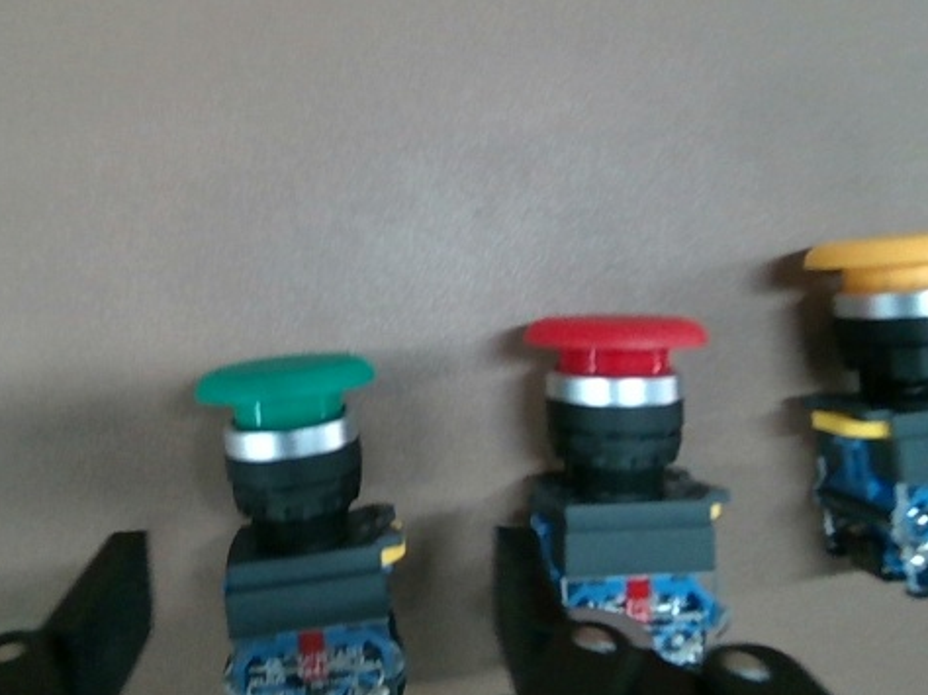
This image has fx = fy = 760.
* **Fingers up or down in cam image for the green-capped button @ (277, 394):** up
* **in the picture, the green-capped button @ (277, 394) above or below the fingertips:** above
